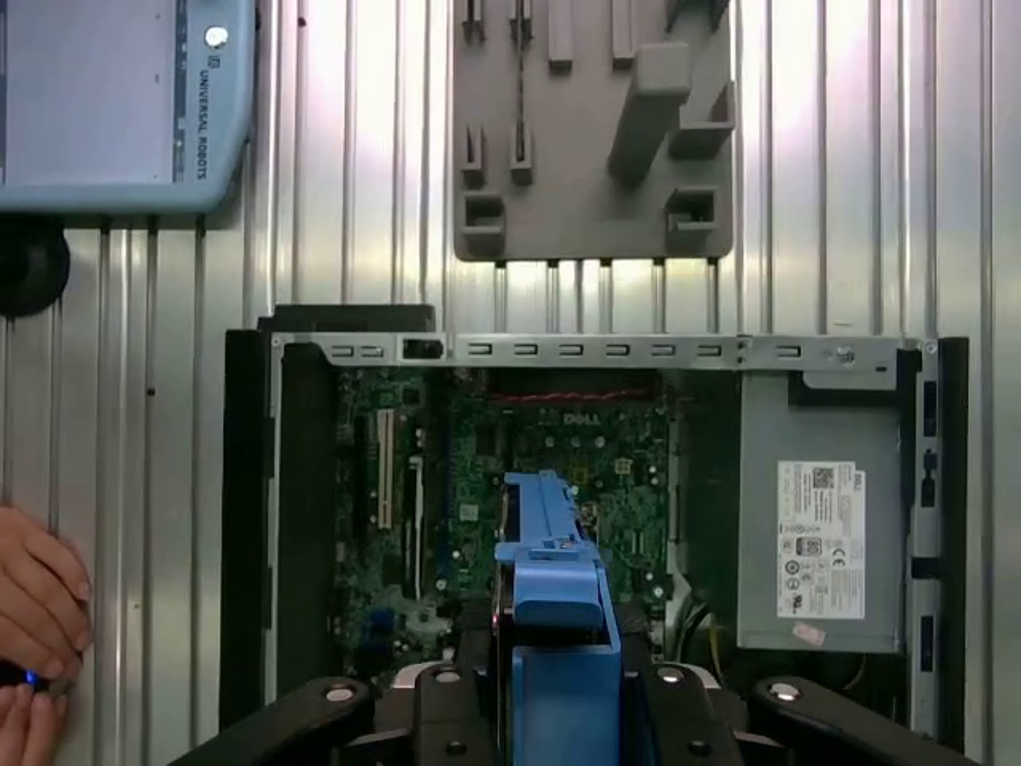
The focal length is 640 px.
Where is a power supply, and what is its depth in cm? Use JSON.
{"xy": [820, 513], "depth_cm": 31.3}
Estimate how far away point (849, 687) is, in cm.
38.6
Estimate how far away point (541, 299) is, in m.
0.482
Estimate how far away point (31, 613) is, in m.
0.466
